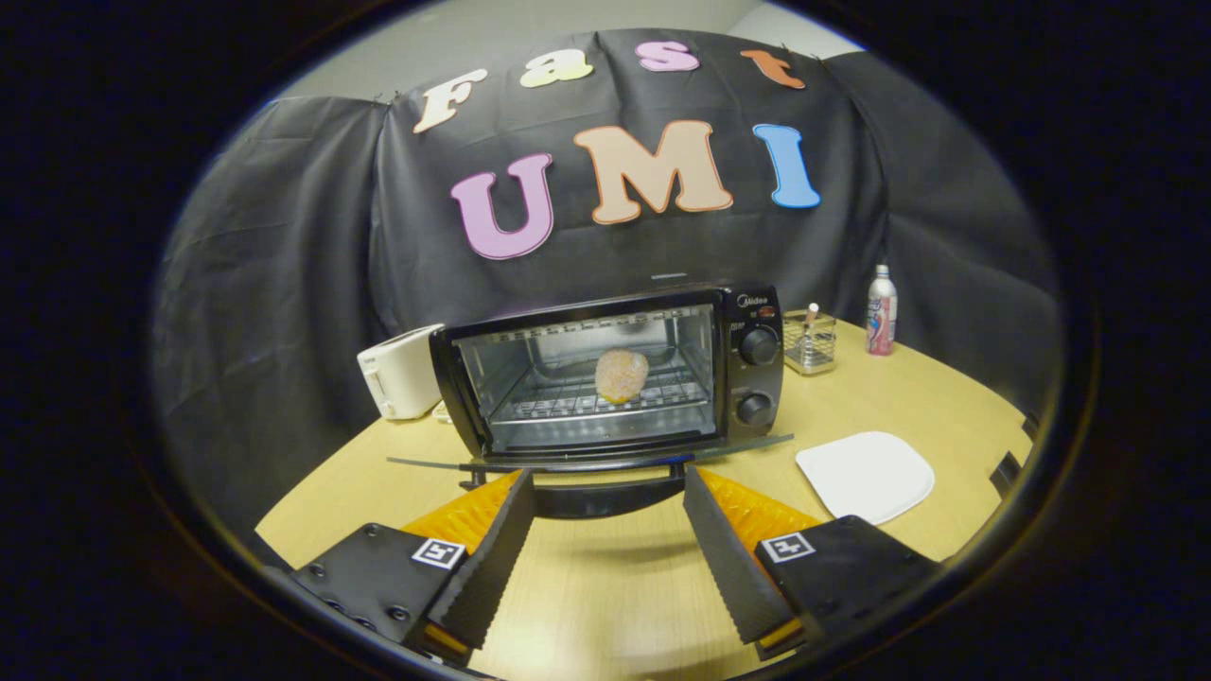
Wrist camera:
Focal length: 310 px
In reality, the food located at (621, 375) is 5.5cm wide.
